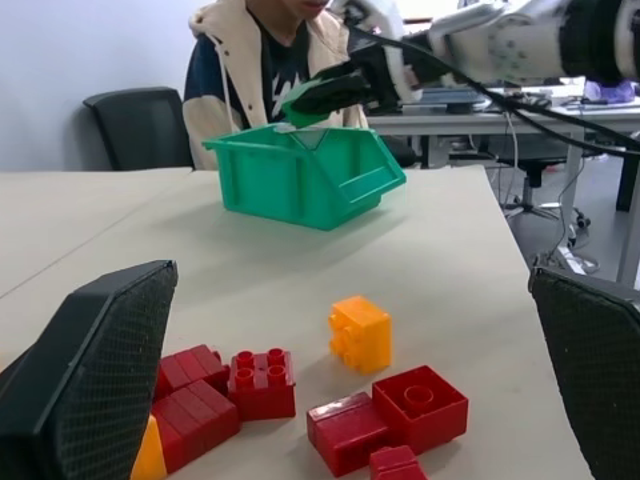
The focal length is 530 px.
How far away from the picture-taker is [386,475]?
7.16 inches

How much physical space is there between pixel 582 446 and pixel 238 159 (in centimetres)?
49.6

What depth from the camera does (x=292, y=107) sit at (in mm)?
584

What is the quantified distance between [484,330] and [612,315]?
0.870 feet

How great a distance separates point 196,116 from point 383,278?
73.5cm

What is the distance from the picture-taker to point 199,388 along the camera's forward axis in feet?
0.852

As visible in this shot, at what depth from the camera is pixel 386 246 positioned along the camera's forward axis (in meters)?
0.468

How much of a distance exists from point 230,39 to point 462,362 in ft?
2.737

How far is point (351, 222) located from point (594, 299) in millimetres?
451

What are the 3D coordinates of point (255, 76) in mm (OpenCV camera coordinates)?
(-121, -306, 990)

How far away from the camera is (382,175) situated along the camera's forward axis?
0.538 metres

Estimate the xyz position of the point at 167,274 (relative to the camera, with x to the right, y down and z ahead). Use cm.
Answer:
(-2.8, 0.6, 9.6)

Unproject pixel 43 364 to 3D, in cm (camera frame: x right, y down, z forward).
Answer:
(-3.3, 1.5, 6.3)

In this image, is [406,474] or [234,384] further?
[234,384]

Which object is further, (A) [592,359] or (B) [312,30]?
(B) [312,30]

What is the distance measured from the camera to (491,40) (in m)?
0.409

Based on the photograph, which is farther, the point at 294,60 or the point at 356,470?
the point at 294,60

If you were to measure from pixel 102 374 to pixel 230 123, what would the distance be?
1000 millimetres

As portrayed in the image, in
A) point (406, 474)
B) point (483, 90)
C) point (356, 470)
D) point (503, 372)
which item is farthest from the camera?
point (483, 90)

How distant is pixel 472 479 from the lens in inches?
8.68

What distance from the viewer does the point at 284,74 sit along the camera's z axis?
1.030 metres

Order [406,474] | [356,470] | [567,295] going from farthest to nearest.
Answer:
[356,470], [406,474], [567,295]

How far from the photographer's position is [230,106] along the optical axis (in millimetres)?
1011
